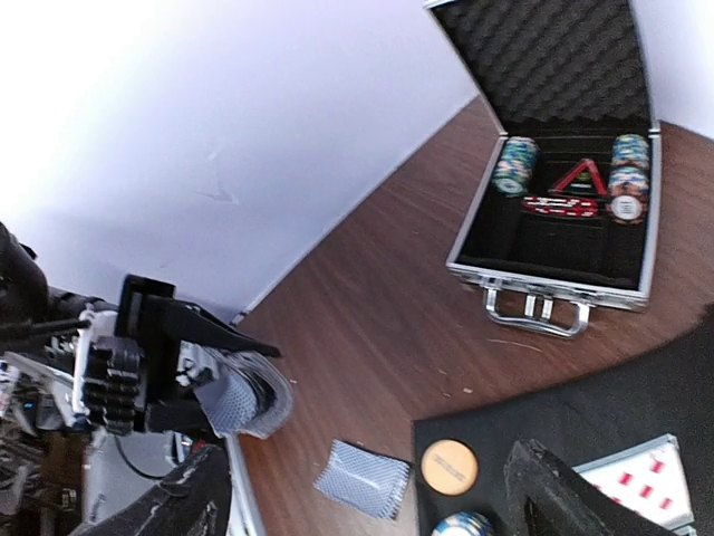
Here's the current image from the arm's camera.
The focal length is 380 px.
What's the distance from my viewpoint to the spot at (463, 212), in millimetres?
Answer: about 472 mm
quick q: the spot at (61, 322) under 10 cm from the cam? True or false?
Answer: false
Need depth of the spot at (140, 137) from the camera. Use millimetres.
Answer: about 486 mm
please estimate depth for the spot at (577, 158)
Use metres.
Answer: about 0.391 m
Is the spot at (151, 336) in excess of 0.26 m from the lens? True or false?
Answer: false
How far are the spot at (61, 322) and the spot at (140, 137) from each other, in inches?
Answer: about 16.1 in
